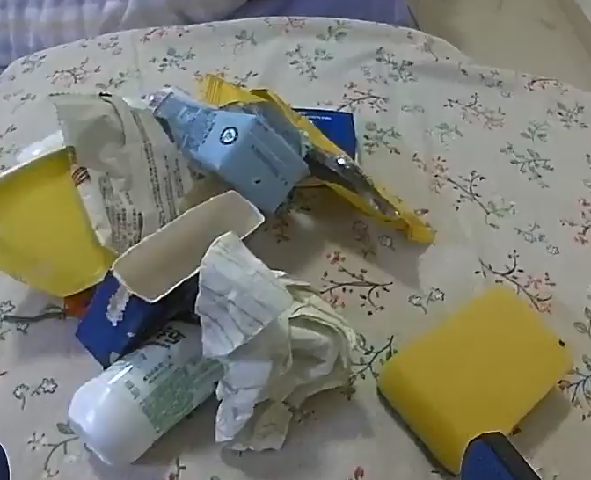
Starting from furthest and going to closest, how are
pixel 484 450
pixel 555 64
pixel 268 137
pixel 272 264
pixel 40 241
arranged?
pixel 555 64 → pixel 272 264 → pixel 268 137 → pixel 40 241 → pixel 484 450

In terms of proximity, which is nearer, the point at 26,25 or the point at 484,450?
the point at 484,450

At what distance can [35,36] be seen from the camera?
0.621 meters

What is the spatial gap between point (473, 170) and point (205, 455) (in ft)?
0.925

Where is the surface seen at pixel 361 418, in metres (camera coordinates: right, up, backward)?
(0.032, -0.082, -0.241)

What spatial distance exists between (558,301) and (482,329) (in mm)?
92

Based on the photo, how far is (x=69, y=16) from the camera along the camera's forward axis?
1.960ft

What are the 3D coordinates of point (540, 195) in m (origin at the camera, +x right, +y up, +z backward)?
(0.184, 0.036, -0.377)

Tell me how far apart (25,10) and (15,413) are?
1.942 feet

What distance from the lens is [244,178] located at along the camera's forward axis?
10.97 inches

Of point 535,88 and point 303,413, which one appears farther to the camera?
point 535,88

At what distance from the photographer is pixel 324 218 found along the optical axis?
1.111 feet

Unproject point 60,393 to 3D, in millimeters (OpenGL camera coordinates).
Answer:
(-115, -75, -241)

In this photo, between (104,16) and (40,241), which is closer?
(40,241)

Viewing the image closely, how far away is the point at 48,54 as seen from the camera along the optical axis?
1.708 feet

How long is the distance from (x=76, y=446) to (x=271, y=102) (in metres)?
0.207

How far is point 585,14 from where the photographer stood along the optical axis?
1.582m

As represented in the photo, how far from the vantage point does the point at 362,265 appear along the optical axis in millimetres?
311

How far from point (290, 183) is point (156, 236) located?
0.099 m

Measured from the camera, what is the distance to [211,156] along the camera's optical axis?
0.274 meters

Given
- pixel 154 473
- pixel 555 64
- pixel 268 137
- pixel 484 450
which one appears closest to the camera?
pixel 484 450

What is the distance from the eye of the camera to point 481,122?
17.32 inches

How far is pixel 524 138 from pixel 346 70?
0.165 meters
